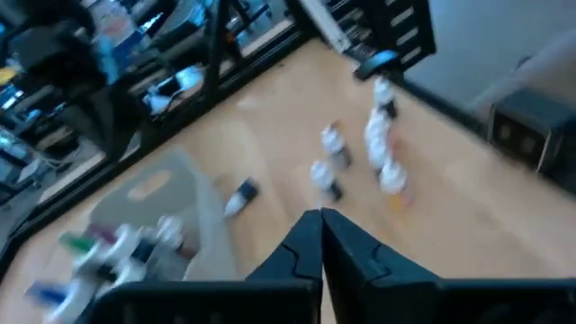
the small bottle near x=322, y=176 along-axis offset from fingertips	6 in.
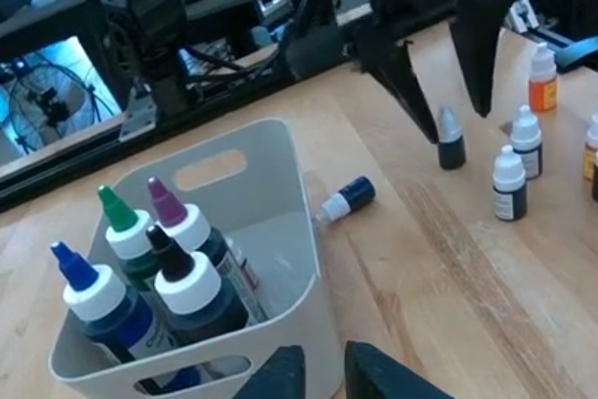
the small blue-capped bottle near x=123, y=327 along-axis offset from fingertips	5 in.
